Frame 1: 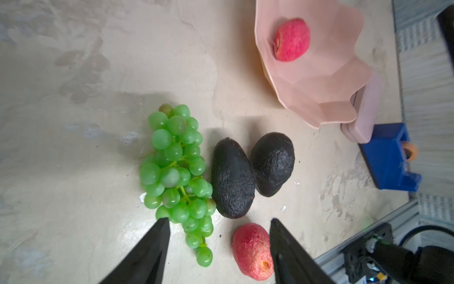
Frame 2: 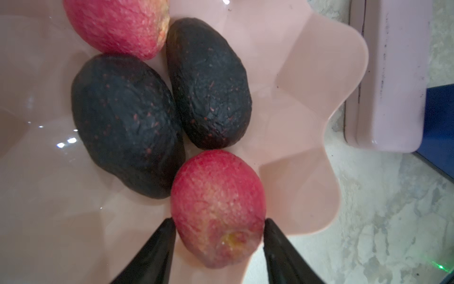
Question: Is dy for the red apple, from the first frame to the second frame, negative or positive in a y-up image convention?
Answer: Negative.

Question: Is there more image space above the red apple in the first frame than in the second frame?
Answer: No.

